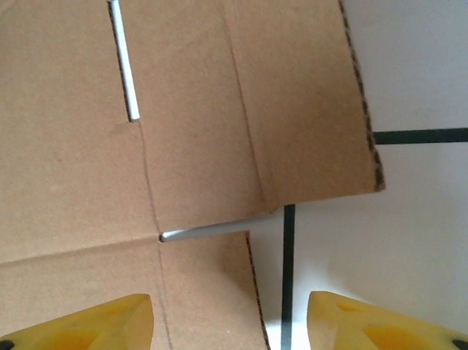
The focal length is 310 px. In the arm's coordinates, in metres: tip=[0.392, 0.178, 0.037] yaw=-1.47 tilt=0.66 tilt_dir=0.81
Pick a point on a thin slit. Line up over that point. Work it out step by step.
Thin slit: pixel (124, 59)
Where the gripper would land: (261, 287)
Gap right in the image ≈ -0.062 m
Gap up in the image ≈ 0.097 m
Image right, in the arm's axes = (cos(yaw), sin(yaw)) = (cos(-1.47), sin(-1.47)) = (0.101, -0.995)
Image up, in the arm's axes = (-sin(yaw), cos(yaw)) = (0.995, 0.101)
Move = gap right × image right + gap up × image up = -0.062 × (0.101, -0.995) + 0.097 × (0.995, 0.101) = (0.090, 0.071) m
Goal = tip + move = (0.392, 0.178) + (0.090, 0.071) = (0.482, 0.249) m
Distance to move = √(0.090² + 0.071²) = 0.115 m
Lined up already (within 0.02 m)? 0.115 ≥ 0.02, so no
